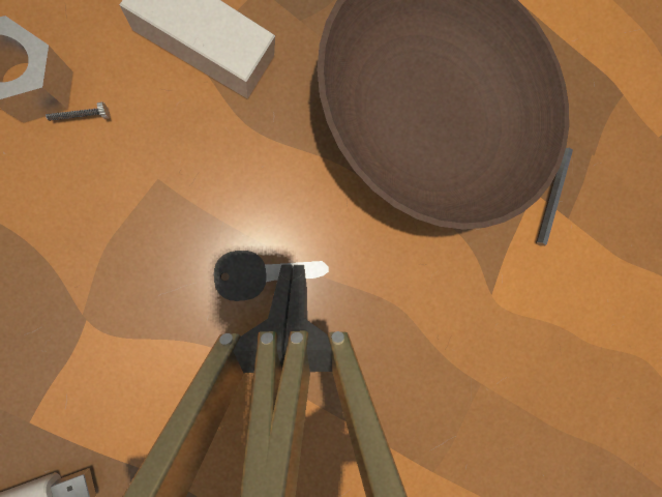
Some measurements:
How far off is the nut at <39, 78> from whoever took this picture?
A: 0.609m B: 0.211m C: 0.124m D: 0.358m
-> C: 0.124m
Which has the larger depth value, the bowl at <445, 105> or the key at <252, 274>?
A: the bowl B: the key
-> A: the bowl
dist the nut at <39, 78> to the bowl at <445, 105>?
A: 0.105m B: 0.197m
-> B: 0.197m
Of pixel <432, 161> and the bolt at <82, 113>, which one is farther from the camera?
A: pixel <432, 161> B: the bolt at <82, 113>
-> A: pixel <432, 161>
Looking from the camera, how much further away is pixel <596, 291> than the block at <206, 37>?
A: 0.467m B: 0.058m C: 0.117m D: 0.233m
-> B: 0.058m
what depth is pixel <60, 191> at
A: 0.137m B: 0.029m C: 0.063m D: 0.297m
-> A: 0.137m
